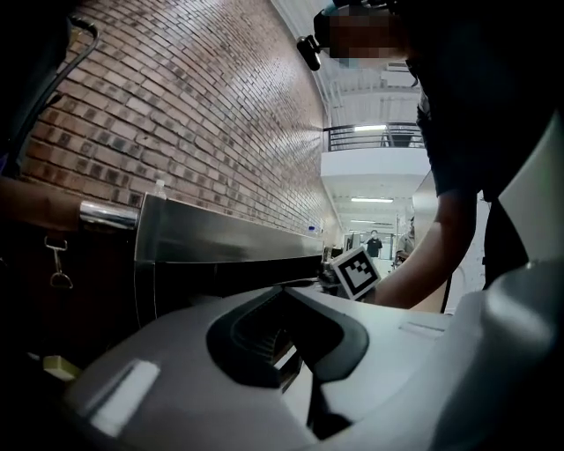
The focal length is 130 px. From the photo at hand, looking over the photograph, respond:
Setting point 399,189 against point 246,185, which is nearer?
point 246,185

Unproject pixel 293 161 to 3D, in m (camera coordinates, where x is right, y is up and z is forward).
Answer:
(0.148, 0.759, 1.522)

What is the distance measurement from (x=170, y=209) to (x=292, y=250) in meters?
0.34

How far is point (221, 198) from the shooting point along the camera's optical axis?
72.2 centimetres

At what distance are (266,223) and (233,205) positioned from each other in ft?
1.26

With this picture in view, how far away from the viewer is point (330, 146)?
9.338 feet

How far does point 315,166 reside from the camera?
231.0cm

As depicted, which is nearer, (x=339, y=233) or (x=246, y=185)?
(x=246, y=185)

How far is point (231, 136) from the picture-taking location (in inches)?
28.38

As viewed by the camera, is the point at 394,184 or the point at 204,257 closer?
the point at 204,257

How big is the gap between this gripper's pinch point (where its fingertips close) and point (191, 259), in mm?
142

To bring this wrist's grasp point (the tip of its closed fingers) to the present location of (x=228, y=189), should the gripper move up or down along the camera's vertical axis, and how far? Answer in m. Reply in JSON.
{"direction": "up", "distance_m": 0.260}

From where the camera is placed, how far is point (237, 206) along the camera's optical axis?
834 millimetres

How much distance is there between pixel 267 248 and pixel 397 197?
13.963ft

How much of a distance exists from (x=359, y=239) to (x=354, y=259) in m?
5.13

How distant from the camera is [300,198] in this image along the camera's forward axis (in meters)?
1.79

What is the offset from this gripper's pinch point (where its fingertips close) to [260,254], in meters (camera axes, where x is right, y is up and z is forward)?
(-0.055, -0.013, 0.174)

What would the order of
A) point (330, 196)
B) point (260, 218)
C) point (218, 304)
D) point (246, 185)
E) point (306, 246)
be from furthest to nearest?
point (330, 196) → point (260, 218) → point (246, 185) → point (306, 246) → point (218, 304)

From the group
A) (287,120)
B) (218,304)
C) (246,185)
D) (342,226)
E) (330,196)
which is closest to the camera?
(218,304)

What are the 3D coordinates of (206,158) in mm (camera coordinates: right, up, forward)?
(-396, 344, 606)

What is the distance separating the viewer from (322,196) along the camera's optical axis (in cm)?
293.9

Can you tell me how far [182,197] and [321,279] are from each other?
64.8 cm

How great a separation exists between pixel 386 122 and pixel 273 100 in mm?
3120

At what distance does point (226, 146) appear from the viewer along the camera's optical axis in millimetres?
706

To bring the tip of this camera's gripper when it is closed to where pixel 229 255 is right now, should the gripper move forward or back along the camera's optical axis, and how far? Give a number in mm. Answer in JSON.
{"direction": "forward", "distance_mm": 106}

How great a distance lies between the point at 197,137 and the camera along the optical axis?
54.0cm

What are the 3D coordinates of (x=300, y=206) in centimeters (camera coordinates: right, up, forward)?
(24.8, 23.6, 177.2)
